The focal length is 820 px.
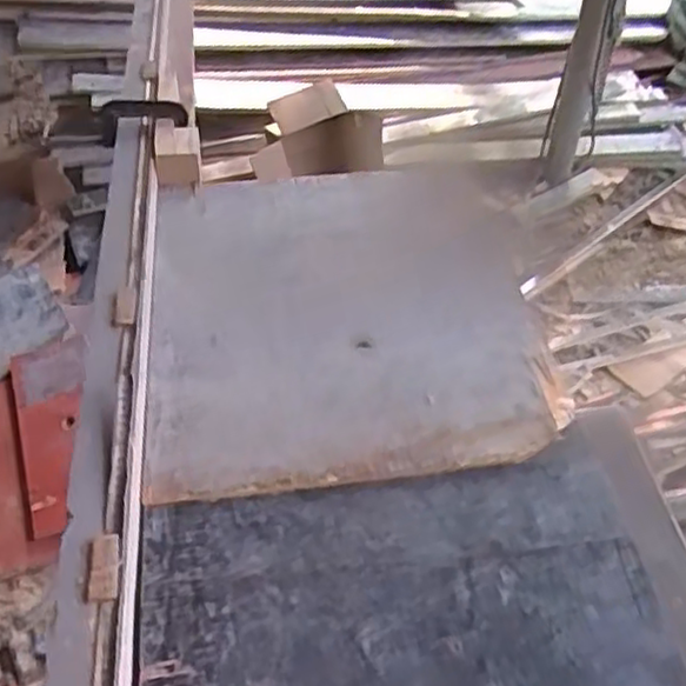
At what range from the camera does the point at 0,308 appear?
6.719 ft

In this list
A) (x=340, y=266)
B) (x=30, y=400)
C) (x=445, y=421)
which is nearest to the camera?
(x=445, y=421)

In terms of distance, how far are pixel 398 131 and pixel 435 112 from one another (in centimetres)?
15.1

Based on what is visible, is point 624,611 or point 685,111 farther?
point 685,111

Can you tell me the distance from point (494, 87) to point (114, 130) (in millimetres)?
1668

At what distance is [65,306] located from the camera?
204.7 cm

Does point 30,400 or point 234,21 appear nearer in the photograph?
point 30,400

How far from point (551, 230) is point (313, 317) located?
55.36 inches

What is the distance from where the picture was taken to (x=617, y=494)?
0.800m

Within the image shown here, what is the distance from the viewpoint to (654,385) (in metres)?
1.813

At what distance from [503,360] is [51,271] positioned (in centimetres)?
159.7

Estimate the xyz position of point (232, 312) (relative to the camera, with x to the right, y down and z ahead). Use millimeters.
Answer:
(-136, -38, 1009)

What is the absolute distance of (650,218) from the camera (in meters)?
2.349

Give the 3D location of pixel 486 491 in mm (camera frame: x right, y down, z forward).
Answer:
(141, 146, 808)

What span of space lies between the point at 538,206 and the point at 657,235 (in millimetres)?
350

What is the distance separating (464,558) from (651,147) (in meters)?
2.072

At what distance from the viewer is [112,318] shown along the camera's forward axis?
923mm

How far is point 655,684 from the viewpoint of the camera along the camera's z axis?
2.215 feet

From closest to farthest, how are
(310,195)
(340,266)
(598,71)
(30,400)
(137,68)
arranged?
(340,266), (310,195), (137,68), (30,400), (598,71)

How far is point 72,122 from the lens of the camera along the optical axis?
2.439 m

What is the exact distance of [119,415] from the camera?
814 mm

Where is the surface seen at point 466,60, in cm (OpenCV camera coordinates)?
(40.4, -92.4, 266.5)
